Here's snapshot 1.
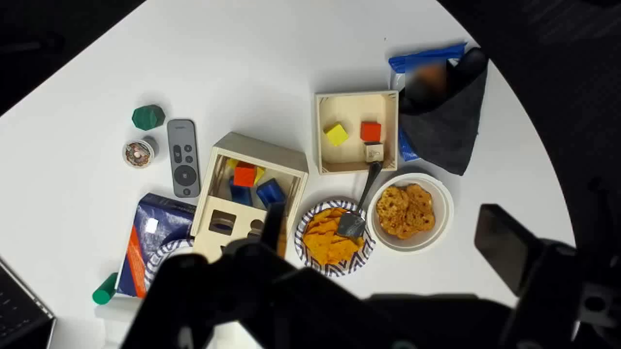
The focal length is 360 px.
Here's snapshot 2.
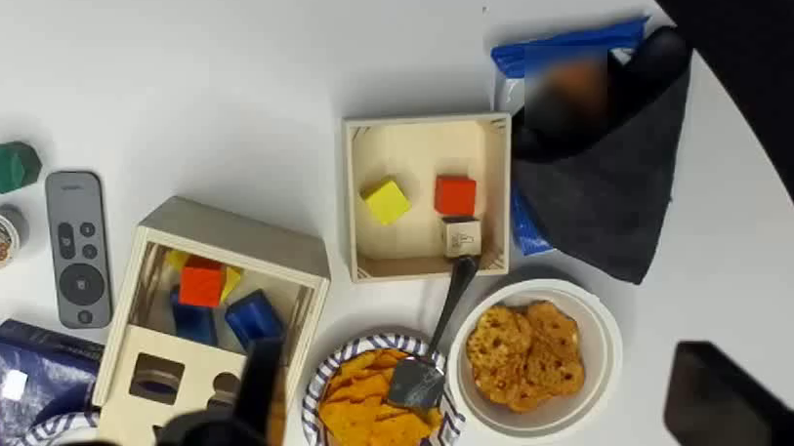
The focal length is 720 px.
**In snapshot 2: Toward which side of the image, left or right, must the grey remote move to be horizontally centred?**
right

